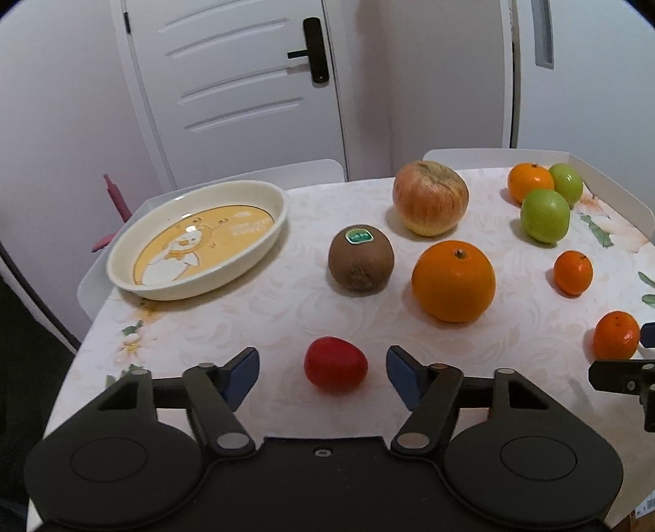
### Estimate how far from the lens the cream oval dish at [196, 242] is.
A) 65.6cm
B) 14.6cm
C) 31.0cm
C)

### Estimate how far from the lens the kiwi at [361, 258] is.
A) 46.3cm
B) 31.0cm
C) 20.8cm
C)

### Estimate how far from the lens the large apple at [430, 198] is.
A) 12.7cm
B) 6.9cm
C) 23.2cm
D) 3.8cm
C)

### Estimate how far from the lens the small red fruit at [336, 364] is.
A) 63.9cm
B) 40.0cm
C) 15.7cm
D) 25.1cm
C)

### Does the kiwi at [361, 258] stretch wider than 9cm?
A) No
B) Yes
A)

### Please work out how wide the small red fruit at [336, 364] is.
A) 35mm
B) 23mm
A)

